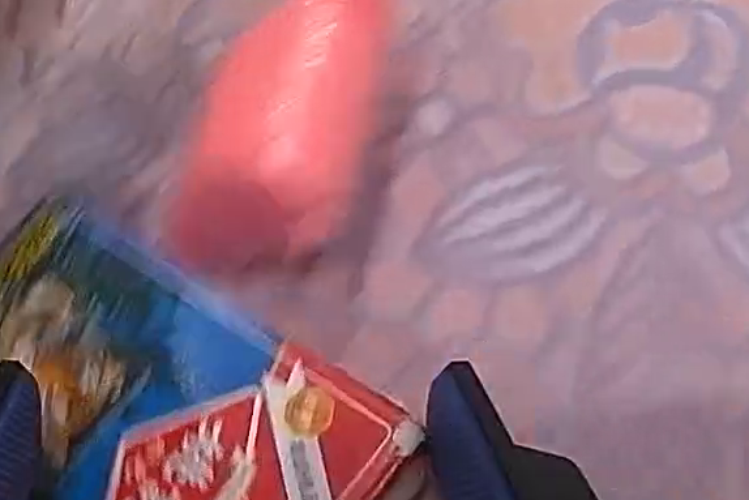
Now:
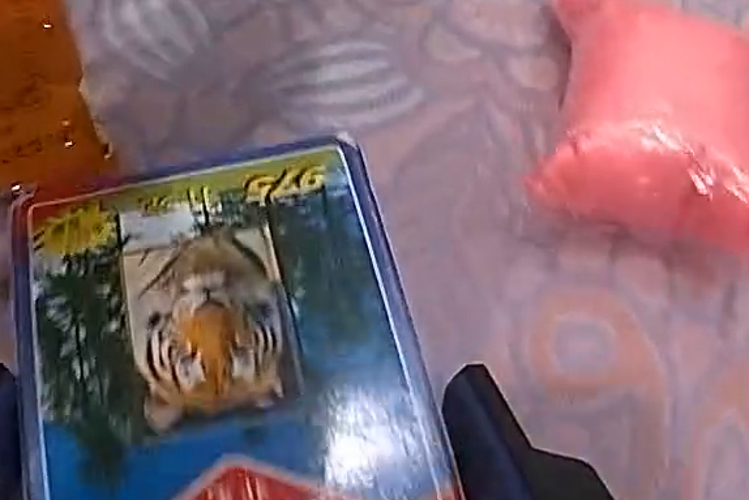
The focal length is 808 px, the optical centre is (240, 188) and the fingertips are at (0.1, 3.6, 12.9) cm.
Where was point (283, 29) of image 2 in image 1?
[41, 123]
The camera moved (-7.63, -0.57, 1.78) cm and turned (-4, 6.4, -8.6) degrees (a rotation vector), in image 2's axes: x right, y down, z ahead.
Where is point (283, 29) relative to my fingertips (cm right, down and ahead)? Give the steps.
In image 1: (41, 123)
Lens distortion: small
Without the rotation = (41, 123) rotated by (4, -6.4, 8.6) degrees = (-43, 25)
Parallax in x = -43 - 283 = -326 px
Pixels from centre = -43 - 240 = -283 px
Depth = (focal length * move right - pixels from centre * move ahead) / parallax = (808 * (-7.63) - (-283) * 1.78) / (-326) = (-6165.04 - (-503.74)) / (-326) = -5661.3 / (-326) = 17.4 cm
Right of the camera = (x - centre x) * depth / focal length = (283 - 240) * 17.4 / 808 = 0.9 cm
Down from the camera = (y - centre y) * depth / focal length = (29 - 188) * 17.4 / 808 = -3.4 cm
From the fingertips = (right, down, depth) - fingertips = (0.9, -3.4, 17.4) - (0.1, 3.6, 12.9) = (0.8, -7.0, 4.5) cm
Between the fingers? no
